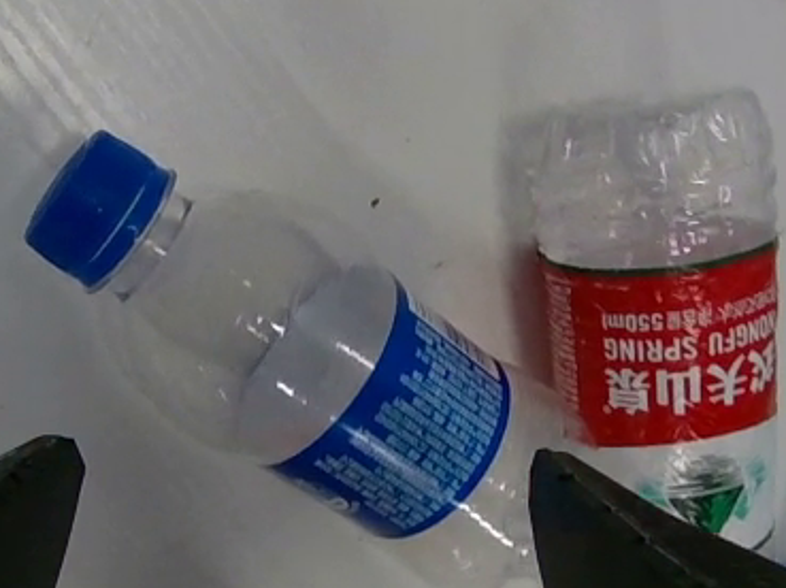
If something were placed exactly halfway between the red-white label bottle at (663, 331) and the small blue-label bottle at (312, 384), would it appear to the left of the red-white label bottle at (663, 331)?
Yes.
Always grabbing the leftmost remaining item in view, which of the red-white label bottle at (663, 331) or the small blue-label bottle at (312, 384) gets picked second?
The red-white label bottle.
